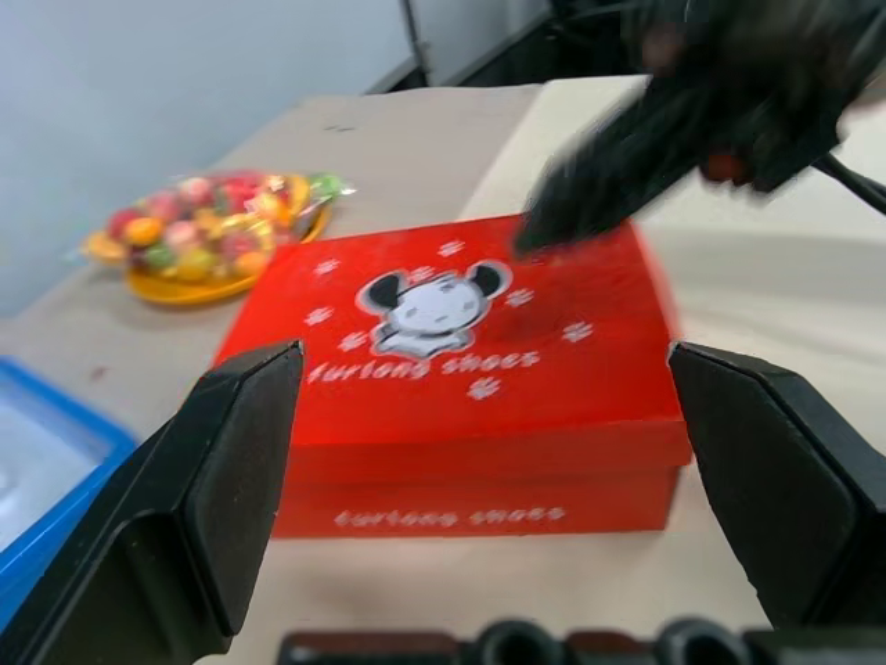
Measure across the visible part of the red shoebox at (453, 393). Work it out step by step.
Real span ≈ 15.9 cm
Opposite edges: (447, 225), (458, 534)
Span in pixels = sqrt((458 - 447)^2 + (534 - 225)^2) = 309 px
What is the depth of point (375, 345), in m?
0.24
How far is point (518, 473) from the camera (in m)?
0.20
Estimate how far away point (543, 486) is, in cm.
21.1
